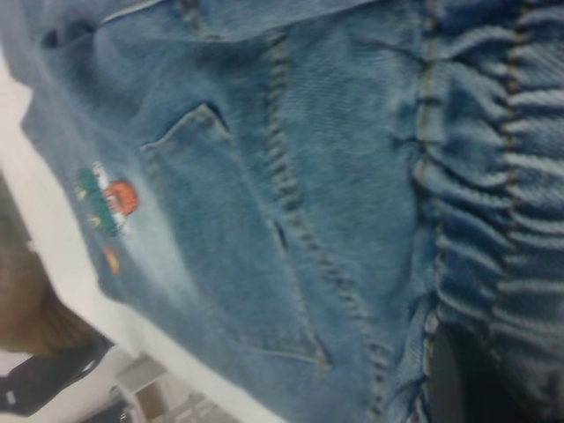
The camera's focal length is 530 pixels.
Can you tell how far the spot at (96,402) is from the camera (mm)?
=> Depth: 3382 mm.
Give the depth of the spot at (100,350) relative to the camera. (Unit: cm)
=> Around 226.7 cm.
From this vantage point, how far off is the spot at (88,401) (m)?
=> It's 3.346 m away.
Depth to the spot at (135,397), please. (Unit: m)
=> Around 3.184 m.
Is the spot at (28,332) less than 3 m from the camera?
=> yes
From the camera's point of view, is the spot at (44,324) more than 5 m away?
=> no
